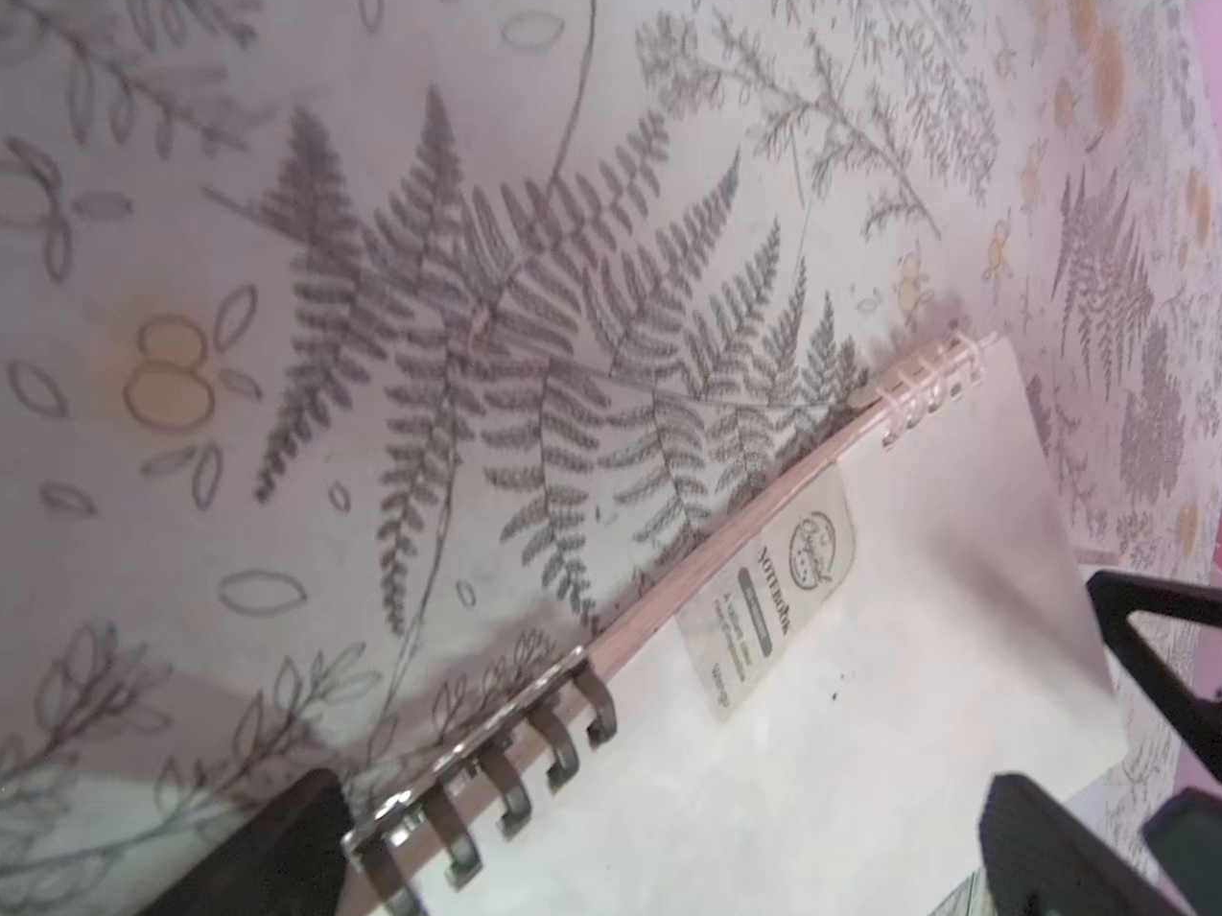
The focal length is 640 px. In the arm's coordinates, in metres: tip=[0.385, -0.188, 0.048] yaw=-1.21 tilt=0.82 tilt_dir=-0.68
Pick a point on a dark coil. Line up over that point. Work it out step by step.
Dark coil: pixel (511, 794)
Where the gripper would land: (565, 711)
Gap right in the image ≈ -0.011 m
Gap up in the image ≈ -0.011 m
Image right, in the arm's axes = (cos(yaw), sin(yaw)) = (cos(-1.21), sin(-1.21)) = (0.353, -0.936)
Image up, in the arm's axes = (-sin(yaw), cos(yaw)) = (0.936, 0.353)
Move = gap right × image right + gap up × image up = -0.011 × (0.353, -0.936) + (-0.011) × (0.936, 0.353) = (-0.014, 0.006) m
New position = tip + move = (0.385, -0.188) + (-0.014, 0.006) = (0.371, -0.182) m
Length of the move = √((-0.014)² + 0.006²) = 0.015 m
Lined up before moving (within 0.02 m)? 0.015 < 0.02, so yes
